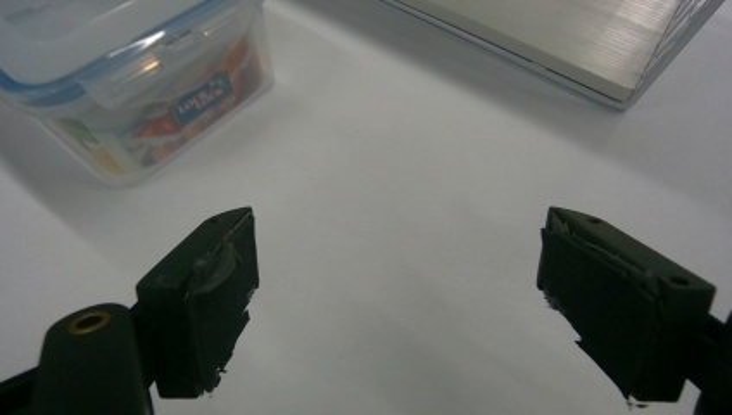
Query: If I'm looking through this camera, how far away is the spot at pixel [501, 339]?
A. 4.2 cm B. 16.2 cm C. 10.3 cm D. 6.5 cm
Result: B. 16.2 cm
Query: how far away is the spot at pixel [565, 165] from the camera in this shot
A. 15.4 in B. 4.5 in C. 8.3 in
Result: C. 8.3 in
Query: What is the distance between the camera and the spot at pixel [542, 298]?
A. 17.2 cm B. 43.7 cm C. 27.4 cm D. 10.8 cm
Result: A. 17.2 cm
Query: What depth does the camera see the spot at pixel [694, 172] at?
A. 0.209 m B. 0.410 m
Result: A. 0.209 m
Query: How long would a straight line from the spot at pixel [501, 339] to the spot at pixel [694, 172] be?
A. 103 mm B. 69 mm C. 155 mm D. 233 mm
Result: C. 155 mm
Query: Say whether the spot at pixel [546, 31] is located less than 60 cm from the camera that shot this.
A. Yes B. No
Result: A. Yes
